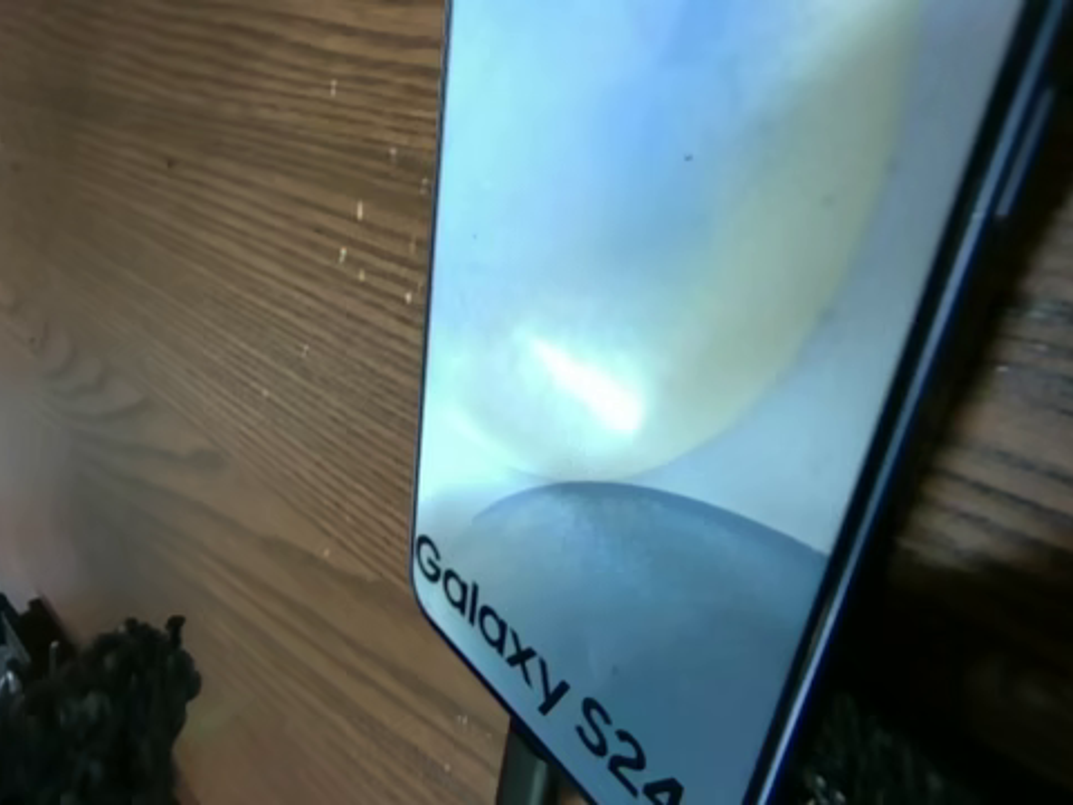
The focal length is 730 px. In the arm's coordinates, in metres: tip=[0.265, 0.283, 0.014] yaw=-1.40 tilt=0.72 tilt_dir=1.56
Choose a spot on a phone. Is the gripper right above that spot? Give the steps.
Phone: at (736, 164)
Spot straight below the gripper: (523, 634)
Error right in the image ≈ 0.022 m
Error up in the image ≈ 0.063 m
Image right, in the arm's axes = (cos(yaw), sin(yaw)) = (cos(-1.40), sin(-1.40)) = (0.170, -0.985)
Image up, in the arm's axes = (-sin(yaw), cos(yaw)) = (0.985, 0.170)
Move = error right × image right + error up × image up = 0.022 × (0.170, -0.985) + 0.063 × (0.985, 0.170) = (0.066, -0.011) m
New position = tip + move = (0.265, 0.283) + (0.066, -0.011) = (0.331, 0.272) m
Distance to move = √(0.066² + (-0.011)²) = 0.067 m
Lined up (within 0.02 m)? 0.067 ≥ 0.02, so no
